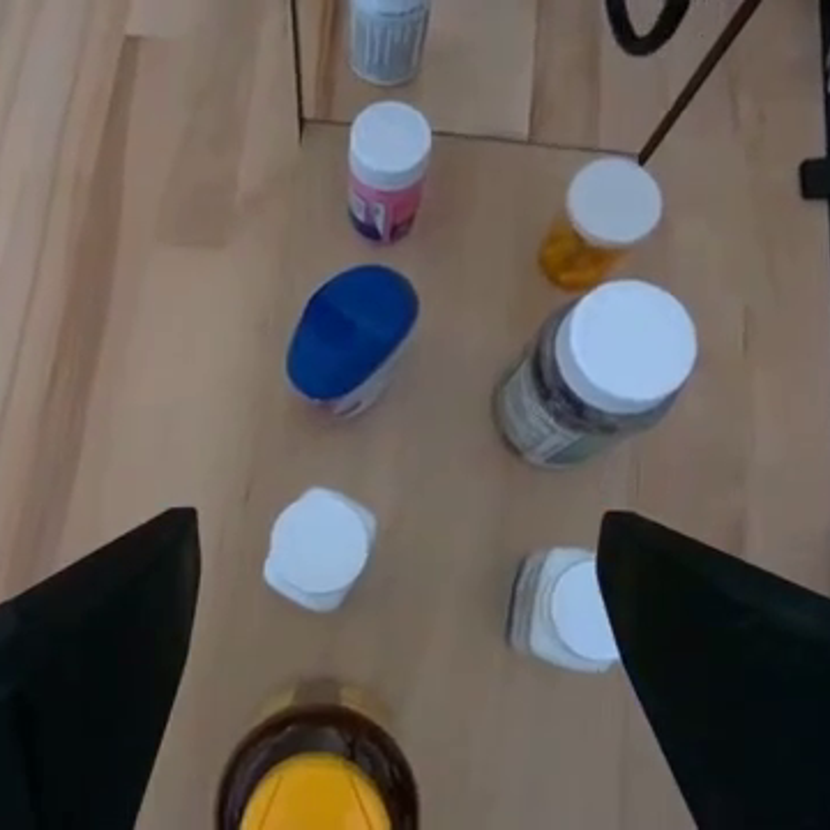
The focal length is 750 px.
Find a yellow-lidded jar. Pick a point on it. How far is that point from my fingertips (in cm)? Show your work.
Where the fingertips would meet: at (413, 553), depth ~ 11.0 cm
Yellow-lidded jar: at (321, 785), depth ~ 23.3 cm
Ahead = object depth - fingertip depth = 23.3 - 11.0 = 12.3 cm
Right of the fingertips ~ -1.7 cm
Down from the fingertips ~ 9.5 cm
Straight-line distance = sqrt(ahead**2 + right**2 + down**2) = sqrt(12.3**2 + (-1.7)**2 + 9.5**2) = 15.6 cm
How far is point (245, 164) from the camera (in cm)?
48.5
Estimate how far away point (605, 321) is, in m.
0.290
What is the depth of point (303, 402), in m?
0.404
